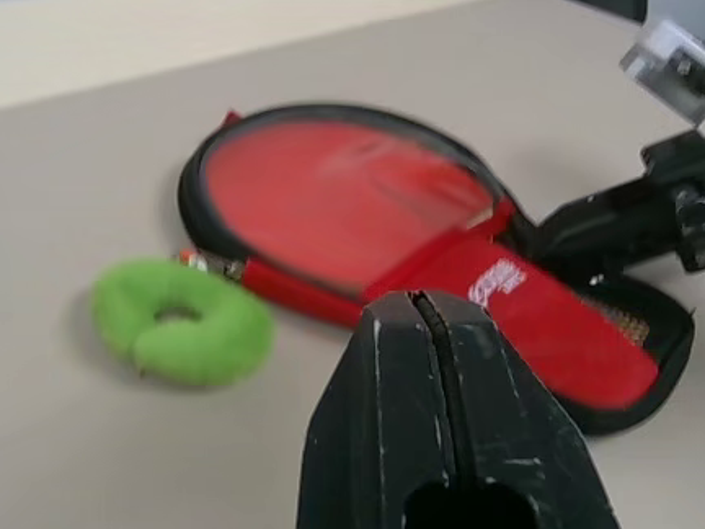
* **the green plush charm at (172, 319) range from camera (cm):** 27.1
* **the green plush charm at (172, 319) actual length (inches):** 3.0
